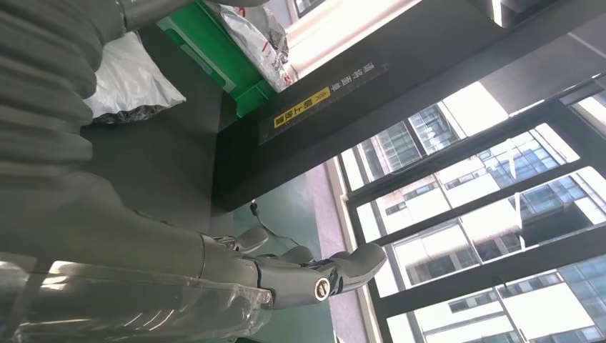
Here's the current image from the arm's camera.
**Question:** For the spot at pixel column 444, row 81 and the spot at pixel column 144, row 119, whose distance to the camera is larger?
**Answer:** spot at pixel column 144, row 119

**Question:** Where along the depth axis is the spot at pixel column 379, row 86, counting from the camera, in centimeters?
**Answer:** 26.7

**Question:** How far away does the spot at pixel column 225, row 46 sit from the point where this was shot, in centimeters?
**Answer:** 41.7

